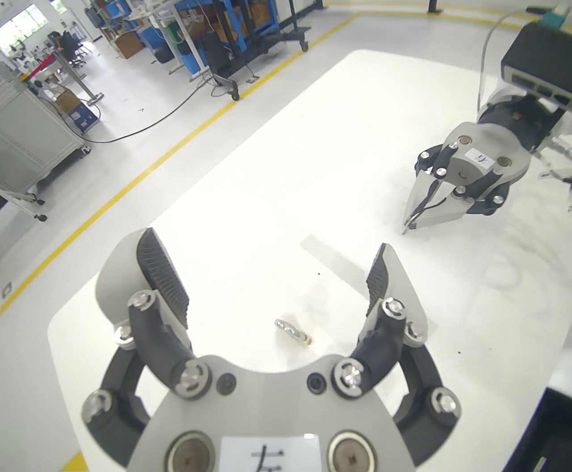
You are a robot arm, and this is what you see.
How far does the camera sit from point x=77, y=122 (meters)? Number only. 2.74
Is the table at x=313, y=134 farther from the camera than point x=152, y=156, or is it the other way around? point x=152, y=156
What's the depth to point x=448, y=31 (meters)? Number only. 1.80
distance from camera to point x=165, y=69 (meters)? Number only. 3.20
distance camera point x=439, y=258
[meters] Number only. 0.28
Compute the depth of point x=164, y=171 in camera coordinates. [meters] Number only. 1.85
How far does the camera sit from point x=78, y=162 (meters)? Number only. 2.36
Please determine how far apart the table at x=313, y=134 and point x=78, y=162 are. [meters] Number only. 3.15
